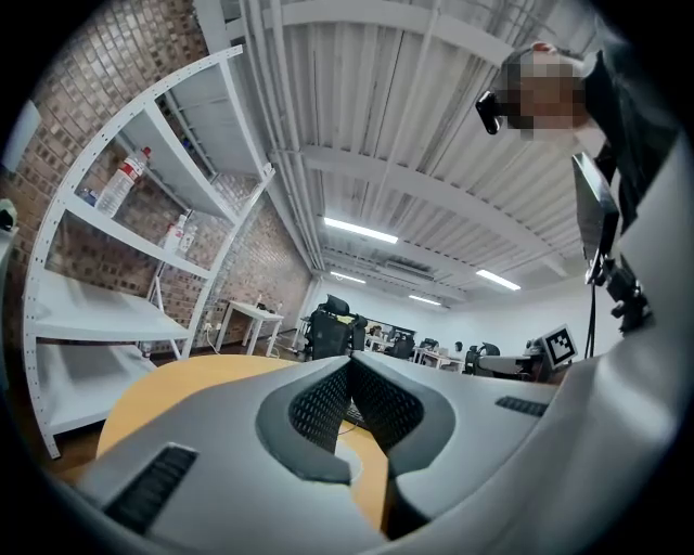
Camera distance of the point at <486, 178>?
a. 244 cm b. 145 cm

b

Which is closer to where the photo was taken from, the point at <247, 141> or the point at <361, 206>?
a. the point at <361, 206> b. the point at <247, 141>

b

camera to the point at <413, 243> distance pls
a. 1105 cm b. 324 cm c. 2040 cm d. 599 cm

b

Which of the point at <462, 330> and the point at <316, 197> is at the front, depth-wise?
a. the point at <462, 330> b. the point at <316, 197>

b

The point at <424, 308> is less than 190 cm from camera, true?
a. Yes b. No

b

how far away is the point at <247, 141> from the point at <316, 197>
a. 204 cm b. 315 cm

a

